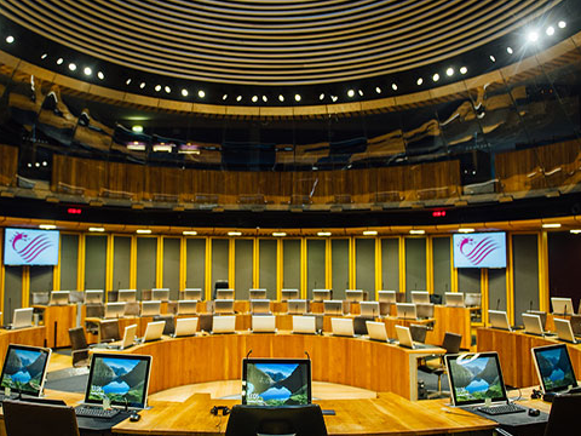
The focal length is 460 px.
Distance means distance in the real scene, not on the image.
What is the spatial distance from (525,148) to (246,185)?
7.68 metres

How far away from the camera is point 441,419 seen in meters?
3.49

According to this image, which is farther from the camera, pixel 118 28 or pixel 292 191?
pixel 292 191

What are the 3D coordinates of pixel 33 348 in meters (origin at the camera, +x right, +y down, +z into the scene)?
(-2.25, 1.14, 3.92)

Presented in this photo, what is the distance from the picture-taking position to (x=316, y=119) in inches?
559

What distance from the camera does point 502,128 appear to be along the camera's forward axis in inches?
460

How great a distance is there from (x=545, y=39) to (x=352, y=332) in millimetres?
6796

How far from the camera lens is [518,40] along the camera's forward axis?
978 centimetres

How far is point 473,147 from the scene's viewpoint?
1244cm

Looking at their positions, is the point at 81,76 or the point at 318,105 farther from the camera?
the point at 318,105

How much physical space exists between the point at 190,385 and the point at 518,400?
5.30 metres

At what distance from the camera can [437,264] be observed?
13.8 meters

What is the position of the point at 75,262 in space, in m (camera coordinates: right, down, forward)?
(-6.26, 1.29, 13.12)

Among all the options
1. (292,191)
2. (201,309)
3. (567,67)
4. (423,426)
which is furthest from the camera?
(292,191)

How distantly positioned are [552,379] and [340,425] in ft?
7.24

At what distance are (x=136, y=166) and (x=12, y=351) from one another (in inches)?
407

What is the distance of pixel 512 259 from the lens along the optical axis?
1247cm

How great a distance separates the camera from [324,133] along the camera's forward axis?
1481 centimetres

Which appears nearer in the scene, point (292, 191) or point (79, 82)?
point (79, 82)

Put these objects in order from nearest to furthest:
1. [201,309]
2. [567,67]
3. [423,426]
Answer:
[423,426]
[567,67]
[201,309]

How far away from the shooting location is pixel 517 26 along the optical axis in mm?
9472

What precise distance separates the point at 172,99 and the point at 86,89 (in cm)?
225

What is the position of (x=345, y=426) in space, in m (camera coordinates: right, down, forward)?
(0.38, 1.45, 3.23)
